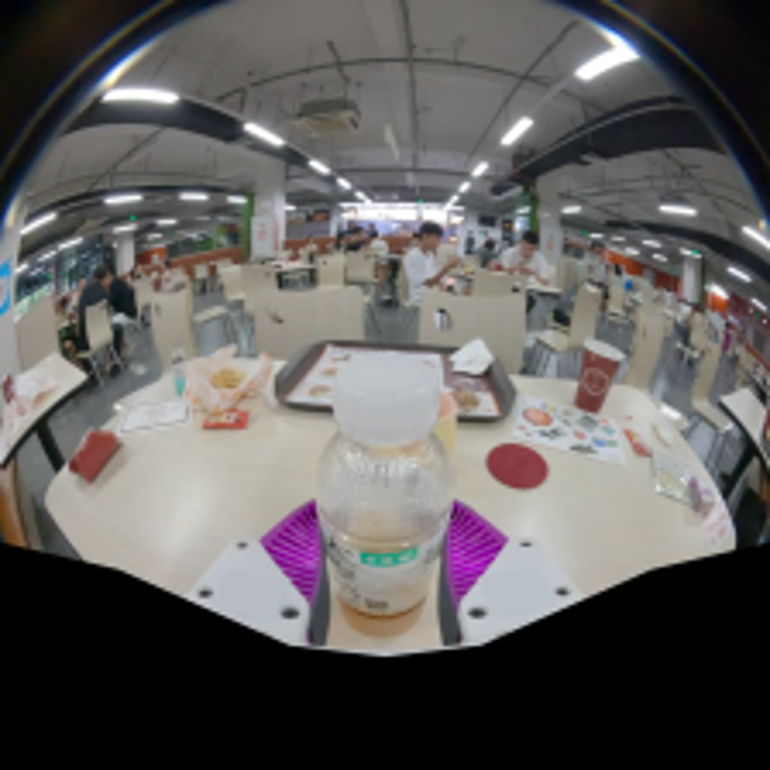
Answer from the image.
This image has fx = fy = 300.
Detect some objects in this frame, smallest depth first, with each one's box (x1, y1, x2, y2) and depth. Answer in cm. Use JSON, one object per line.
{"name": "round red coaster", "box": [488, 443, 550, 488], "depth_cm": 36.5}
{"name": "red sauce packet", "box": [203, 409, 251, 430], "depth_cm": 42.8}
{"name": "red paper cup", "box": [574, 340, 626, 412], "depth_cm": 43.1}
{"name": "colorful printed paper sheet", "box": [512, 395, 626, 464], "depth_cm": 45.9}
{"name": "food in paper wrapper", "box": [186, 347, 272, 416], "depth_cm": 47.1}
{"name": "brown serving tray", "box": [275, 340, 516, 423], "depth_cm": 54.3}
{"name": "crumpled white napkin", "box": [450, 340, 495, 375], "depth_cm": 61.9}
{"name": "beige chair", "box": [419, 289, 526, 375], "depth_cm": 86.3}
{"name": "beige chair", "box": [254, 285, 364, 361], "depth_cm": 88.0}
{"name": "beige chair", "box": [151, 289, 196, 371], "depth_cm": 109.3}
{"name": "beige chair", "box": [529, 285, 602, 375], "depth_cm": 163.1}
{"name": "beige chair", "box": [471, 272, 519, 296], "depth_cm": 172.4}
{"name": "beige chair", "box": [316, 258, 347, 289], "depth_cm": 351.4}

